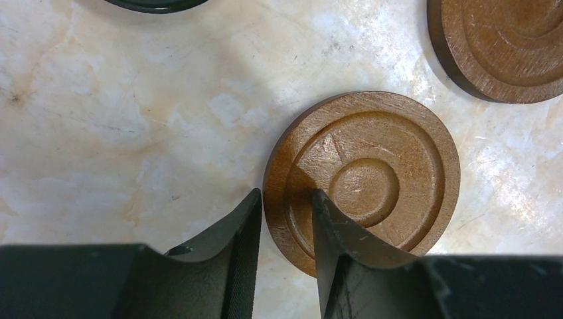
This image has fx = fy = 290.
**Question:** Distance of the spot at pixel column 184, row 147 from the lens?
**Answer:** 0.145 m

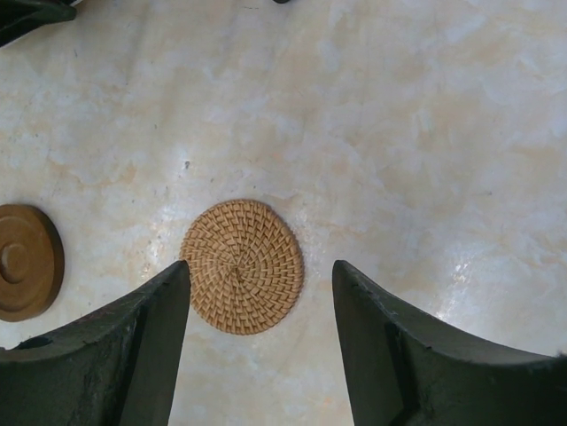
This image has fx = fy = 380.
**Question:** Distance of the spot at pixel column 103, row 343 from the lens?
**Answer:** 0.071 m

